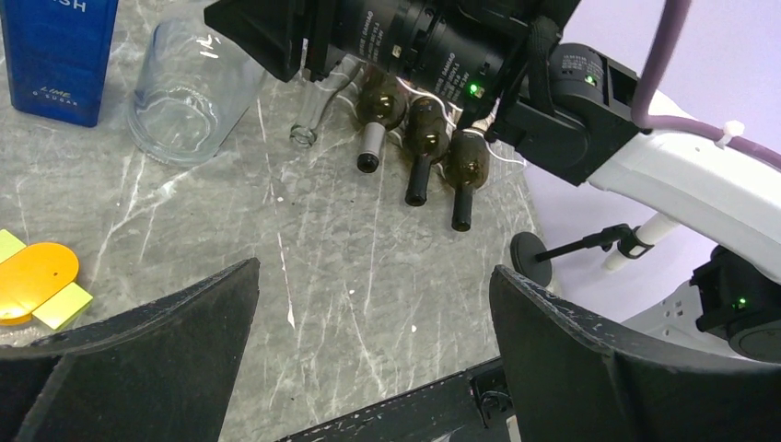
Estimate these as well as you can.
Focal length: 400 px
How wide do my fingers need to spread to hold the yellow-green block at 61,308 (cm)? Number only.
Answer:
2.2
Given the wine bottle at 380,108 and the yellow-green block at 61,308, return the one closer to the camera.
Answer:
yellow-green block
